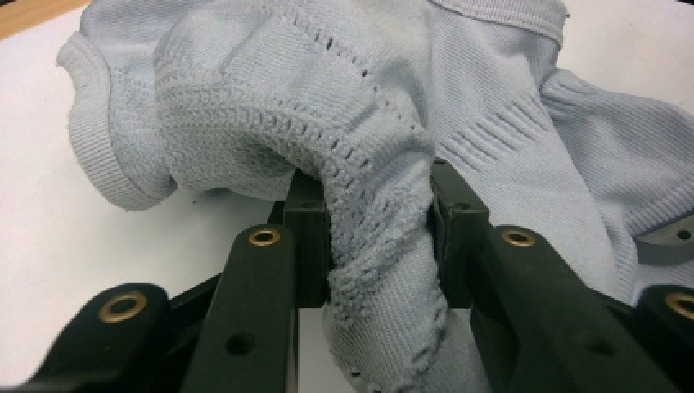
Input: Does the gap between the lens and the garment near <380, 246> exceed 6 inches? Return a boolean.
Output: false
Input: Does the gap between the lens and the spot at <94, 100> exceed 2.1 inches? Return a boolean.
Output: true
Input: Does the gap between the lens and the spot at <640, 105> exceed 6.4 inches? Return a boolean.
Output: false
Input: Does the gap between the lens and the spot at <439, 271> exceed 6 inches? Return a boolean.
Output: false
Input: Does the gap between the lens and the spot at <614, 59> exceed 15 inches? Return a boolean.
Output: false
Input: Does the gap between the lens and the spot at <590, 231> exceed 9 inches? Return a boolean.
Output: false
